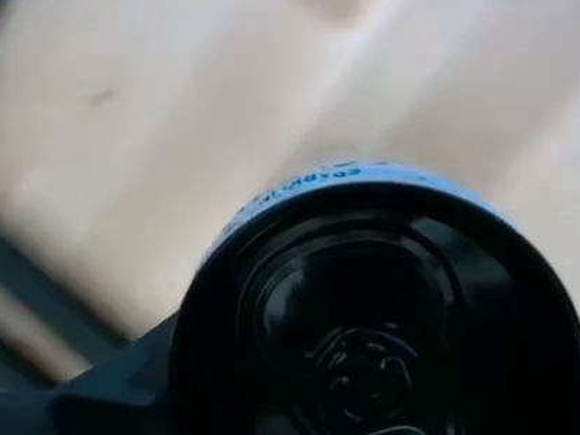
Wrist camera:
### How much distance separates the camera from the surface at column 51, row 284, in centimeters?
Depth: 24.8 centimeters.

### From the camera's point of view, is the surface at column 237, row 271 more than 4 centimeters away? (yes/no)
Yes

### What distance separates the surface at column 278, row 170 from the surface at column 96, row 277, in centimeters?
About 12.0 centimeters.

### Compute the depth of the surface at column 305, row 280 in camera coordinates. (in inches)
I'd estimate 3.1 inches.

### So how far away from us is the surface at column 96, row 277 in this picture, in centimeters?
It's roughly 25.1 centimeters from the lens.

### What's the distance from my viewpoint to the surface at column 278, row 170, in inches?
I'd say 8.7 inches.

